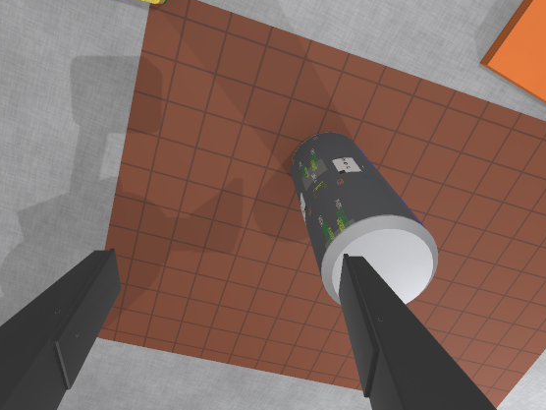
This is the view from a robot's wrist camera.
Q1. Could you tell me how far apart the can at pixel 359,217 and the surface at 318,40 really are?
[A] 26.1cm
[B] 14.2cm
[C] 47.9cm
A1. B

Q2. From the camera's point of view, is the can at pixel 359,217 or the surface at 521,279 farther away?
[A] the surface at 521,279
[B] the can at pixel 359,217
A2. A

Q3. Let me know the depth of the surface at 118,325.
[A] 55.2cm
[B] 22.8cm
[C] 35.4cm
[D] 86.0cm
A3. C

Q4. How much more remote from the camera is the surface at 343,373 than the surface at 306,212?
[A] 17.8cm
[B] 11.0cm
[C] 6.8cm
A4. A

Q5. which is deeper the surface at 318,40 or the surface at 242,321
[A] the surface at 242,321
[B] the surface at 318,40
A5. A

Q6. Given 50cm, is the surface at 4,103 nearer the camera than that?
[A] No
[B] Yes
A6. B

